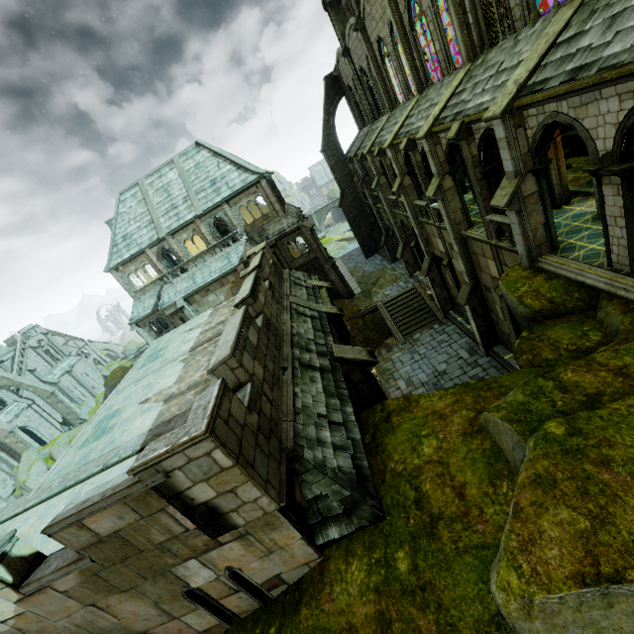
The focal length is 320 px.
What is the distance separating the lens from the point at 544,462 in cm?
392

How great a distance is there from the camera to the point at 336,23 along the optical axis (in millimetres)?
27250

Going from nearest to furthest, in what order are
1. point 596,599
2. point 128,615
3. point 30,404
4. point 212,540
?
point 596,599, point 212,540, point 128,615, point 30,404

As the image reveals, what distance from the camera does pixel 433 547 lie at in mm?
4945

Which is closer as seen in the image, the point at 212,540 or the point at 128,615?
the point at 212,540

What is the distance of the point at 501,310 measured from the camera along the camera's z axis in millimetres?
17812

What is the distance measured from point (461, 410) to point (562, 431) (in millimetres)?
2585

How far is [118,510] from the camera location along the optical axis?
4.93 metres

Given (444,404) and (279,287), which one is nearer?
(444,404)

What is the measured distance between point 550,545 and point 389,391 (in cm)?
1997

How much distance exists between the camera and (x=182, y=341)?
1616cm

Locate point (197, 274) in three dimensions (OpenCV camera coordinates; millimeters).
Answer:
(-11520, -4063, 30594)

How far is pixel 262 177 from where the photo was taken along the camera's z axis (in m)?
30.0

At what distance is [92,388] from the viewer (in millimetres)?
51719

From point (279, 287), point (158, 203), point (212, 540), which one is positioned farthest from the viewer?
point (158, 203)

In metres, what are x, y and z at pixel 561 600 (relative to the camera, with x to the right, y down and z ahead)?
(2.35, 2.73, 3.05)

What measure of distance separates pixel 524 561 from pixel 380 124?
3067 centimetres

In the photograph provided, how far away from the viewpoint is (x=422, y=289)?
94.2 feet

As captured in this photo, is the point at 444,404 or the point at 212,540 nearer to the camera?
the point at 212,540

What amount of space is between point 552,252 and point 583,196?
15.3 ft

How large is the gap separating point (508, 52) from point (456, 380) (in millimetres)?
16686

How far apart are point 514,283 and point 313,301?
27.3 ft

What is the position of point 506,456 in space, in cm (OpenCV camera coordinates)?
(308, 226, 514)
